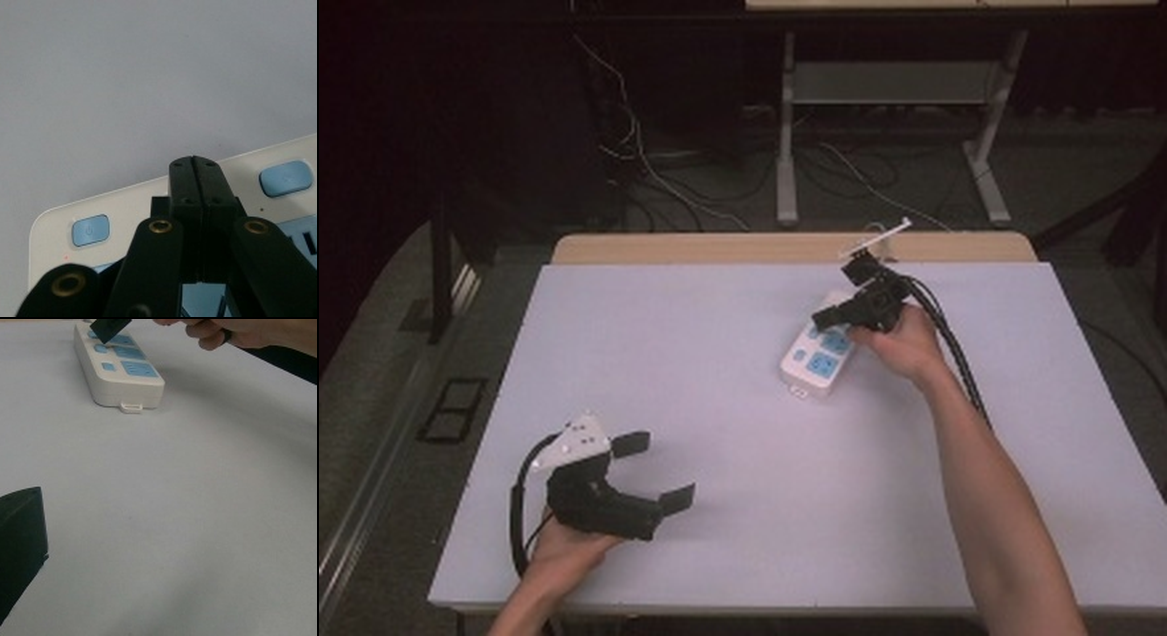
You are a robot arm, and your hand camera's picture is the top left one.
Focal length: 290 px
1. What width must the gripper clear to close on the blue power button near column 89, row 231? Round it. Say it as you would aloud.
One centimetre
